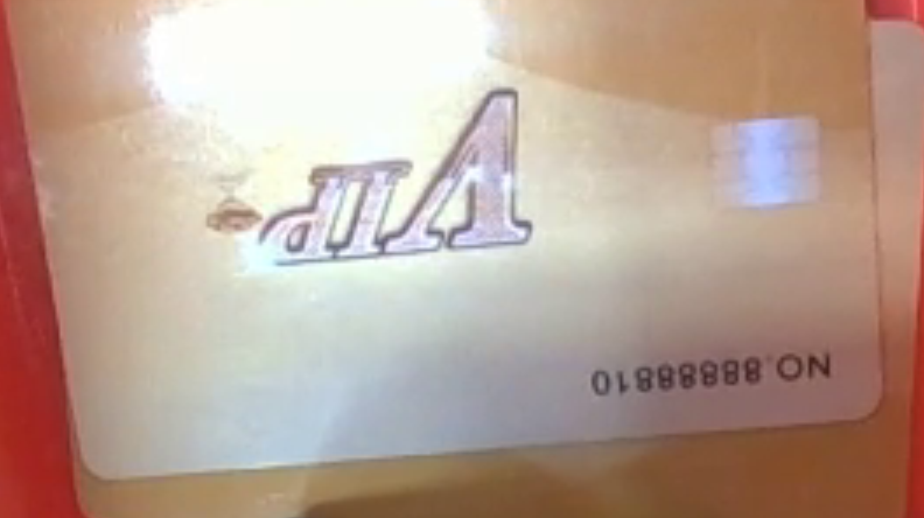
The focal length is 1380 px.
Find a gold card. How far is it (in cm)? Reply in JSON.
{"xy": [460, 197], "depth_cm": 13.4}
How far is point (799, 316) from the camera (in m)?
0.138
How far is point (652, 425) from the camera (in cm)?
14.1
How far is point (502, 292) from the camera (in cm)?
13.6
